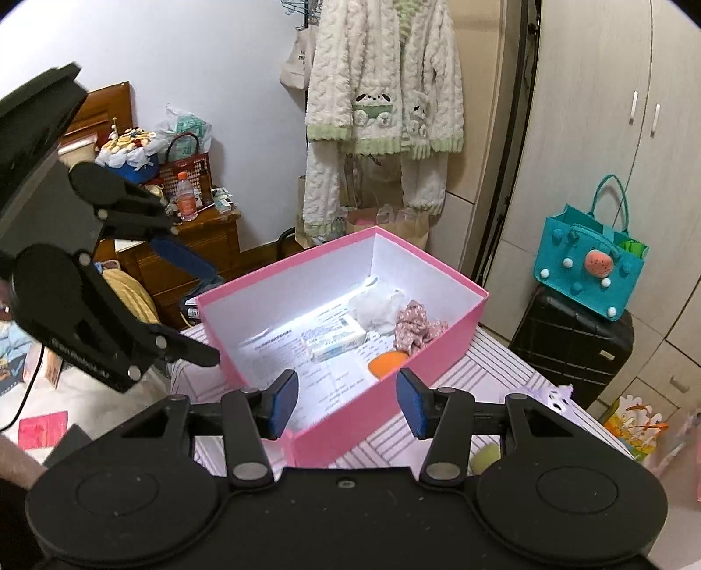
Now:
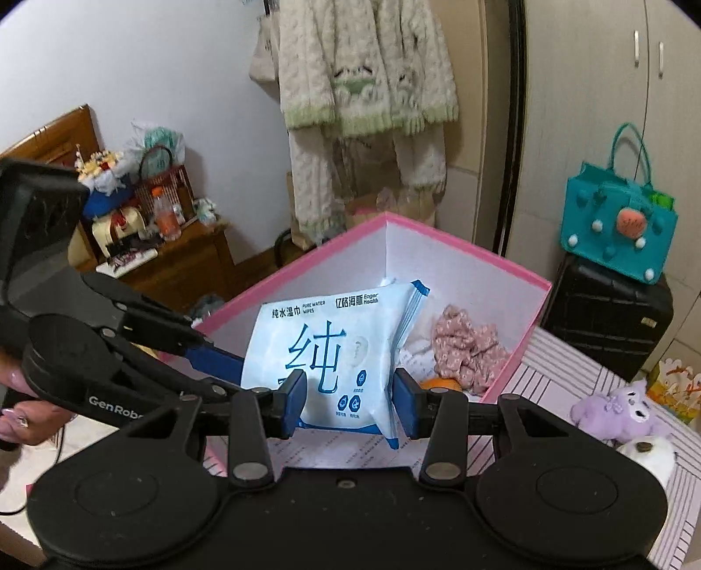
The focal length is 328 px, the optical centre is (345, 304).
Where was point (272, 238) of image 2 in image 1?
[277, 233]
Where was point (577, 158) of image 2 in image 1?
[563, 200]
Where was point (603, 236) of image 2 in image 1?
[573, 272]
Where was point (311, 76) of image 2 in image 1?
[336, 96]
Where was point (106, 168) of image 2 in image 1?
[139, 144]
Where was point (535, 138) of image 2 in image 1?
[527, 178]
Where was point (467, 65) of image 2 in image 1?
[478, 102]
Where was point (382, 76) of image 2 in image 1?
[398, 104]
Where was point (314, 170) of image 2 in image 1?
[325, 179]
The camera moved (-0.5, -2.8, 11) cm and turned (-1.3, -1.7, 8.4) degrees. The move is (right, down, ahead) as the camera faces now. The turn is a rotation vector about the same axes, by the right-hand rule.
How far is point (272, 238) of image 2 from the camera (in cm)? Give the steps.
In image 1: (277, 233)
Lens distortion: small
With the camera's turn undone = (277, 233) rotated by (1.3, 1.7, -8.4) degrees = (277, 236)
Parallax in x = 277 - 272 = 5 px, too small to triangulate
Depth by eye ≈ 155.8 cm
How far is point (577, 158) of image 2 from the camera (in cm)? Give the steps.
In image 1: (563, 200)
Lens distortion: too large to triangulate
Depth by eye ≈ 65.1 cm
